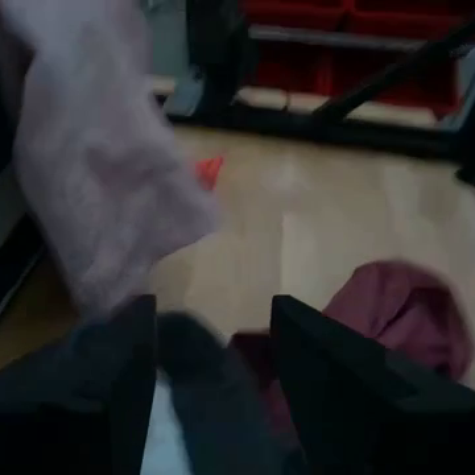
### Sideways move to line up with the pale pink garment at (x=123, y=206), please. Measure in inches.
left 1.6 in

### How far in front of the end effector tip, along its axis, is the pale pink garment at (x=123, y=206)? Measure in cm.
12.5 cm

